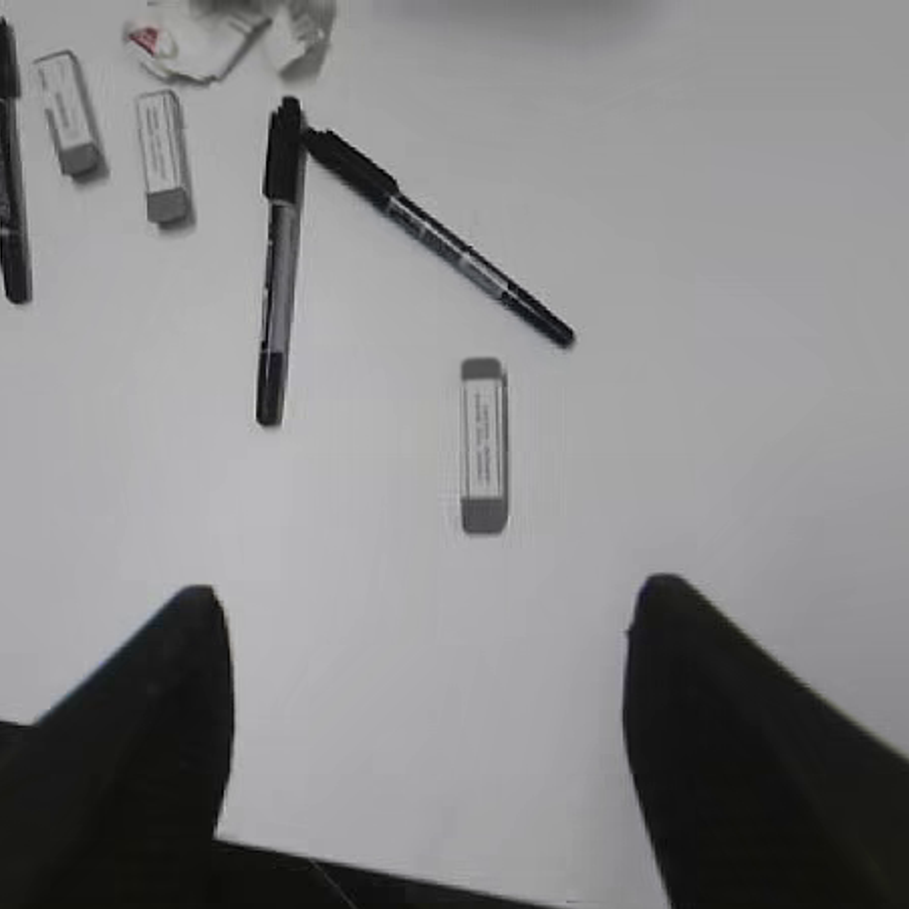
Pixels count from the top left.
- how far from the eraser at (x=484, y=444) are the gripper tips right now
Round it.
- roughly 0.25 m
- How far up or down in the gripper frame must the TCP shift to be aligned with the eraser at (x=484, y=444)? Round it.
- down 0.08 m
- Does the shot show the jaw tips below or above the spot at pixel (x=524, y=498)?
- below
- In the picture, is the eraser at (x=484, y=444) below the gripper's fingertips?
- no
